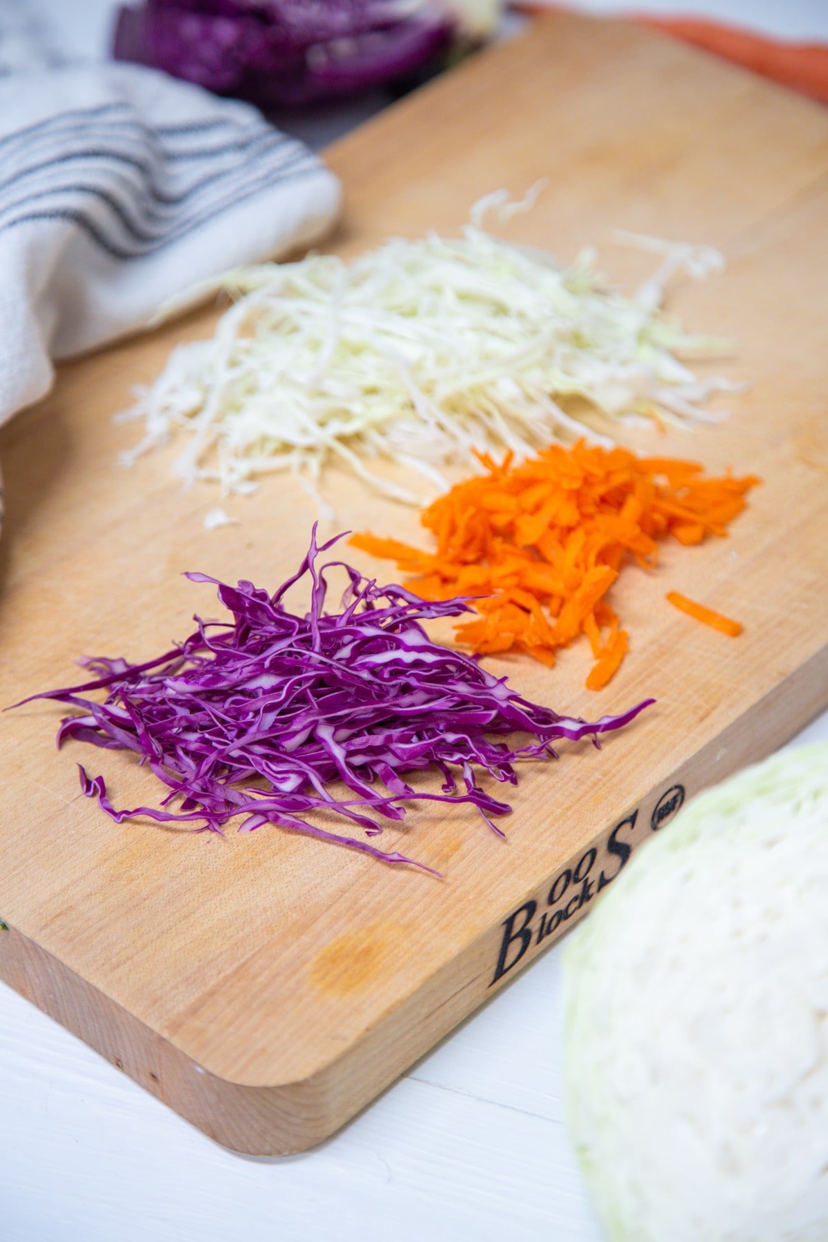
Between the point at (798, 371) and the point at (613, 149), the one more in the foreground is the point at (798, 371).
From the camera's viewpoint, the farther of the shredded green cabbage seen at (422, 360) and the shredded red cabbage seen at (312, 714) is the shredded green cabbage.
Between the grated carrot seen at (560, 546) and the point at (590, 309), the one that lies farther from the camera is the point at (590, 309).
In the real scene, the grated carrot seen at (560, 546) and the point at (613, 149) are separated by 34 centimeters, point to point.
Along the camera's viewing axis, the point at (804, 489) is 72 centimeters out.
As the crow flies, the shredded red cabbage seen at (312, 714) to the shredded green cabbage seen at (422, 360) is 21 centimeters.
